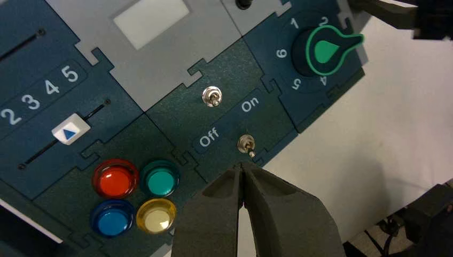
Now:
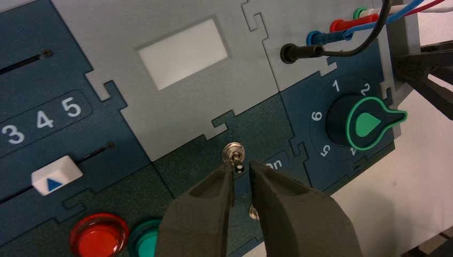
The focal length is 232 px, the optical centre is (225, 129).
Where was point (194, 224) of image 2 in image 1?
on the gripper
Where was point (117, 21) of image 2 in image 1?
out of view
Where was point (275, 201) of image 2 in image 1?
on the gripper
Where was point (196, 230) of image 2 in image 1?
on the gripper
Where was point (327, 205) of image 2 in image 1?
on the gripper
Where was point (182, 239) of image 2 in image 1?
on the gripper
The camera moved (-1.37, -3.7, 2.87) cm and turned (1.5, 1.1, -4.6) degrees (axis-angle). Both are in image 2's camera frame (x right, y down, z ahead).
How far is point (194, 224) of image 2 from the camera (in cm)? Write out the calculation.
Match in image 1: it moves with the camera, so can't triangulate
Depth by eye ~ 7.1 cm
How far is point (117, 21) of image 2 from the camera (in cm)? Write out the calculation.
Match in image 1: out of view, so can't triangulate
Depth by eye ~ 12.4 cm
